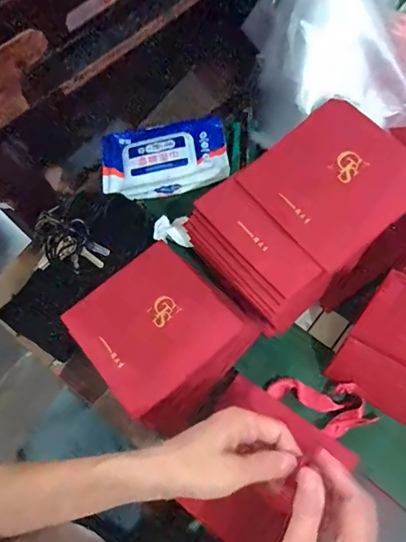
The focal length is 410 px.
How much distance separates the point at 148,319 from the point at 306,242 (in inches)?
6.91

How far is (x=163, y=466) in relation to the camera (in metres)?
0.307

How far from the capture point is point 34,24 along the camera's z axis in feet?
1.135

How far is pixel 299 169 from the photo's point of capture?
41.0 cm

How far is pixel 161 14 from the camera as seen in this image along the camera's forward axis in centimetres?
43.7

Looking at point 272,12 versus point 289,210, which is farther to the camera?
point 272,12

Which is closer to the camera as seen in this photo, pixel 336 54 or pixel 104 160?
pixel 336 54

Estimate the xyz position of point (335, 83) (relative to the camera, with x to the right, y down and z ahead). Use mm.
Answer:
(139, -195, 427)

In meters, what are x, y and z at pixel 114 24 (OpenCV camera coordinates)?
(-0.087, -0.244, 0.406)

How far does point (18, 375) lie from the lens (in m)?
0.947

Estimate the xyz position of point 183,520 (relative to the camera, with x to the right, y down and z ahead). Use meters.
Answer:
(-0.023, 0.294, 0.473)

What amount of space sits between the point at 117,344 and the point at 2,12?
0.299m

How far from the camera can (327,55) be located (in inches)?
16.46

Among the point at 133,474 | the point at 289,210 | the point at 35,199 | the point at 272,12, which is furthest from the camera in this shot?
the point at 35,199

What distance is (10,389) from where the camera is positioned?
0.944 metres

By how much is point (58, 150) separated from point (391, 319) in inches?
15.76

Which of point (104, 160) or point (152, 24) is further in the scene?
point (104, 160)

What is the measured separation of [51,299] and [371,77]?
422 mm

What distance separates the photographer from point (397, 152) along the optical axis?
1.282 feet

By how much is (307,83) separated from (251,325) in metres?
0.260

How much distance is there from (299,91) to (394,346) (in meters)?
0.277

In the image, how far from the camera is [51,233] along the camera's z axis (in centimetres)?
47.9

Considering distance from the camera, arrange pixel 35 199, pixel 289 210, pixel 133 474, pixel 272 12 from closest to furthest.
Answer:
pixel 133 474 < pixel 289 210 < pixel 272 12 < pixel 35 199
